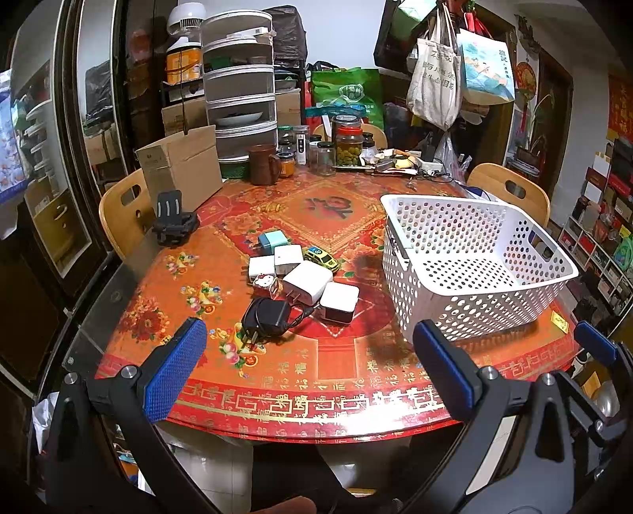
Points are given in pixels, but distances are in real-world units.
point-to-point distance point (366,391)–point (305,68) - 52 in
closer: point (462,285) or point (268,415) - point (268,415)
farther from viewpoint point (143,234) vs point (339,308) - point (143,234)
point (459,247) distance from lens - 16 in
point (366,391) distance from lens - 10 in
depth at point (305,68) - 39 in
